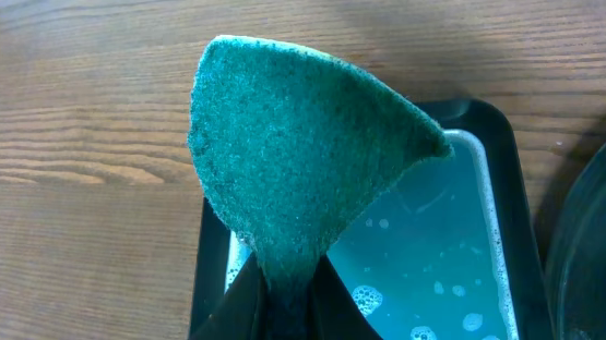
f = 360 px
Operator: Shift the hand to face the green scouring sponge: how much over and up or down (metres)?
Robot: right: 0.005 and up: 0.039
